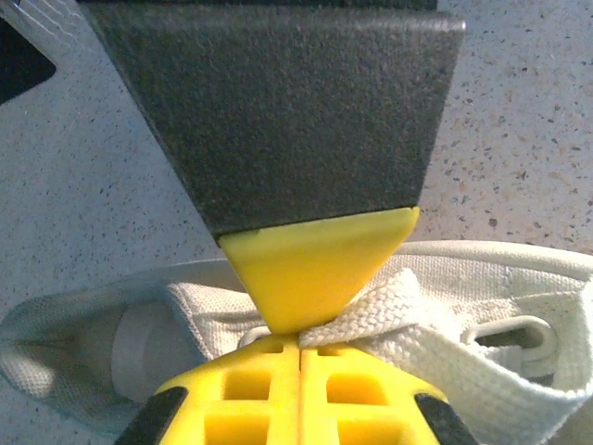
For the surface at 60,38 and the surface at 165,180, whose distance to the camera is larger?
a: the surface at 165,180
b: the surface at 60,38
b
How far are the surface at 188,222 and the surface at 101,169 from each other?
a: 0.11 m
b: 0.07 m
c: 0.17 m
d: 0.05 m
a
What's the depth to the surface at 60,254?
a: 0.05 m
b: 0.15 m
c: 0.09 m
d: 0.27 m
d
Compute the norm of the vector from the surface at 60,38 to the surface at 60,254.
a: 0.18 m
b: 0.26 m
b
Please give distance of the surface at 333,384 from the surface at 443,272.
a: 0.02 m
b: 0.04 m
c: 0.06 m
c
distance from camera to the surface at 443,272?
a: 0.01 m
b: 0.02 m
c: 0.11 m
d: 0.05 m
c
